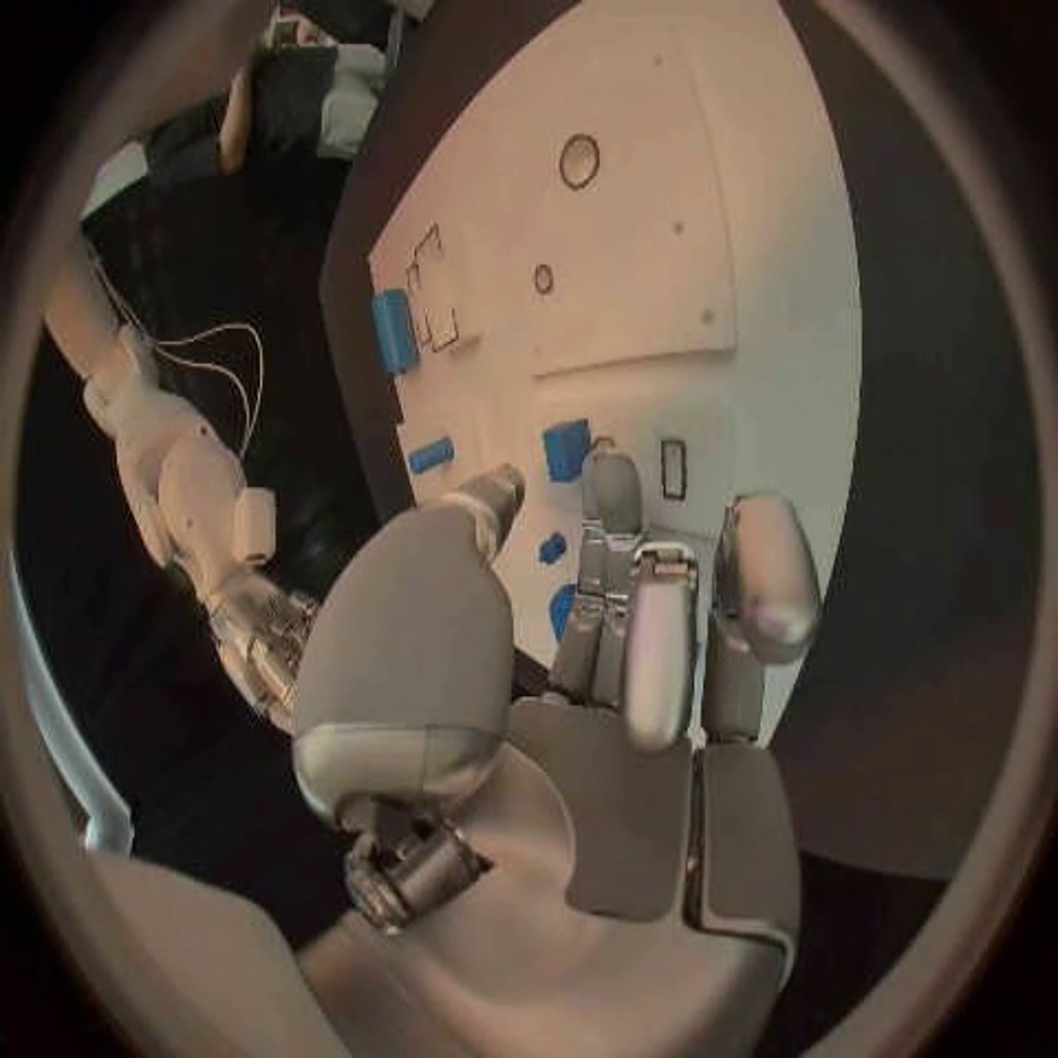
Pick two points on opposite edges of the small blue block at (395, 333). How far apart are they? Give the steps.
Real size ≈ 6.4 cm
Edges: (387, 290), (403, 373)
Size in the image = √((403 − 387)² + (373 − 290)²) = 85 px
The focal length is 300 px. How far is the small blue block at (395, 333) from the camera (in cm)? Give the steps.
Distance from the camera = focal length × real size / size in the image = 300 × 6.4 / 85 = 22.6 cm
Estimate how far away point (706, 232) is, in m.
0.080
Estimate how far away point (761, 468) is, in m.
0.102
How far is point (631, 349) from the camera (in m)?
0.118
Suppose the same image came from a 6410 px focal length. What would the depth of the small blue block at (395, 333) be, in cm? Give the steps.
Distance from the camera = focal length × real size / size in the image = 6410 × 6.4 / 85 = 482.6 cm
